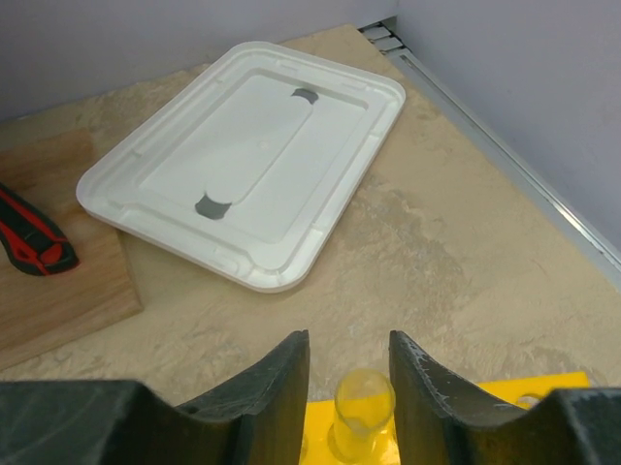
<question>Which is nearer to us in this shot, the spot at pixel x=541, y=185 or the spot at pixel x=88, y=254? Format: JSON</question>
<answer>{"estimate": "spot at pixel x=88, y=254"}</answer>
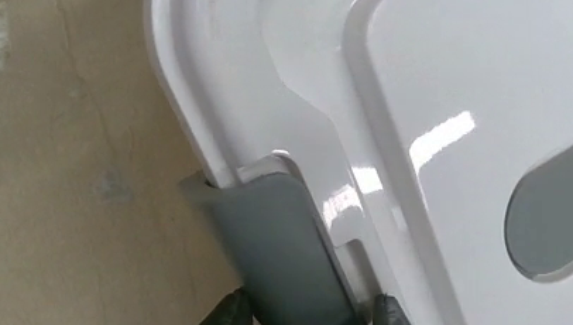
<question>Which is nearer to us in this shot, the spot at pixel x=281, y=307 or the spot at pixel x=532, y=47? Format: JSON</question>
<answer>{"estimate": "spot at pixel x=281, y=307"}</answer>
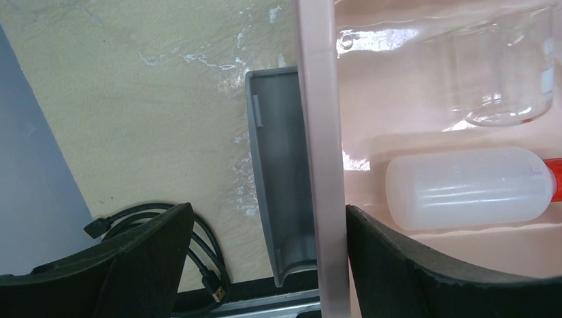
<question>Which is nearer to us in this shot, the spot at pixel x=179, y=243 or the spot at pixel x=17, y=38? Format: JSON</question>
<answer>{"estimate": "spot at pixel x=179, y=243"}</answer>
